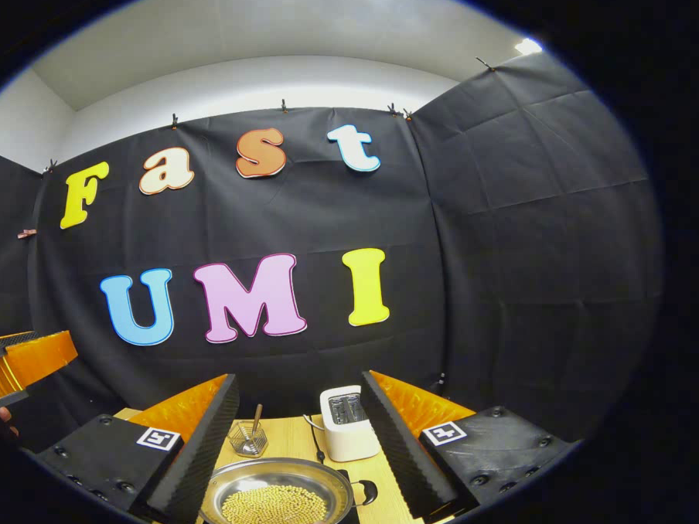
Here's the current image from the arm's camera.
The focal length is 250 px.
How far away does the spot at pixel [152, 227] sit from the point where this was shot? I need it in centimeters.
Roughly 75.5cm from the viewpoint.
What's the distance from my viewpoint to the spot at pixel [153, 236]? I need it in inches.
Approximately 29.7in.
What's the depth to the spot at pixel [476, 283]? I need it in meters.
Approximately 0.929m.
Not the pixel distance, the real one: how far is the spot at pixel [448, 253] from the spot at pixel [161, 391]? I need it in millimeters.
Just about 1400mm.
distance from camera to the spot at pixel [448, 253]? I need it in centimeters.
About 105.9cm.
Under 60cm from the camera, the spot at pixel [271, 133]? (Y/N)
N
